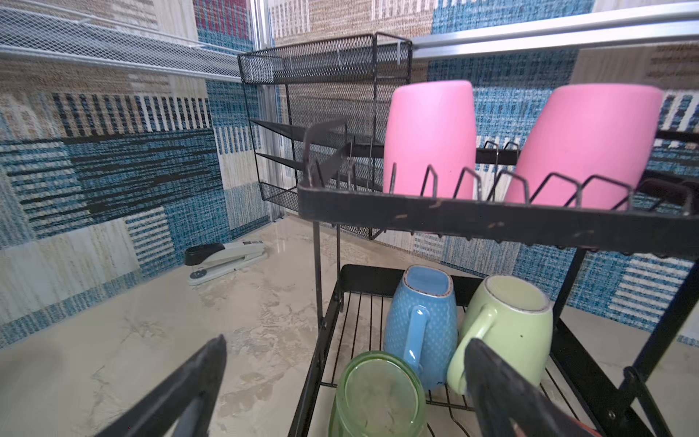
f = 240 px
Input: From this vantage point, how far off is point (129,115) in cm? Number only.
Output: 45.7
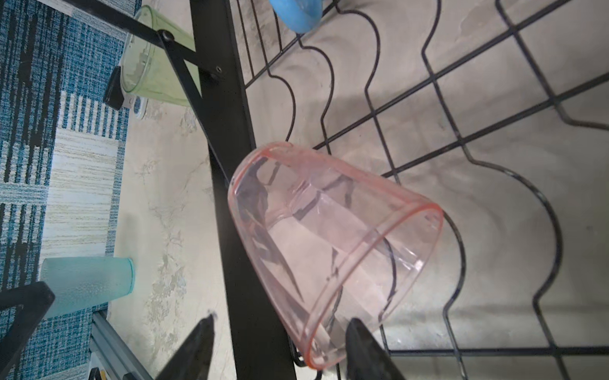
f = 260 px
Input: From this vantage point, how far off is point (444,328) in cm? Number only.
Output: 15.6
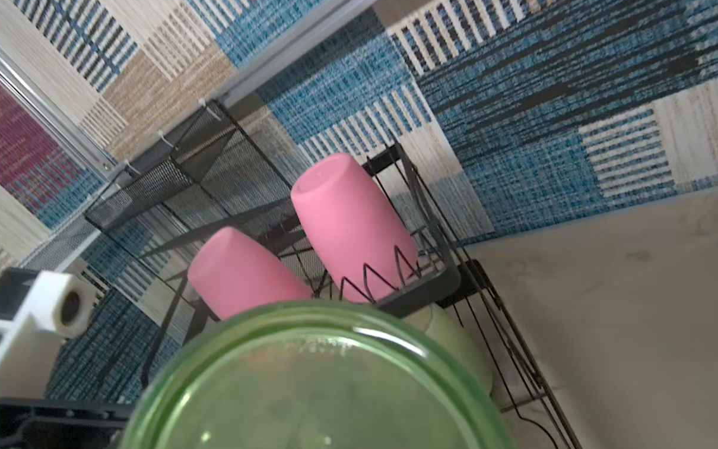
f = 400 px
Input: From this vantage point, how far off is point (572,28) in cm? Number only.
Output: 45.2
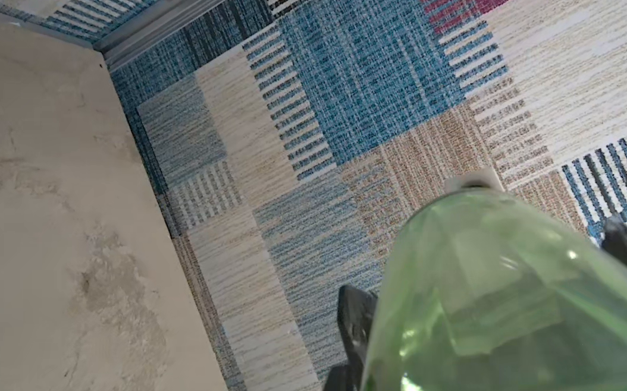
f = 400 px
Input: From this vantage point, how far off is point (146,260) in cm? Number only.
Output: 52.6
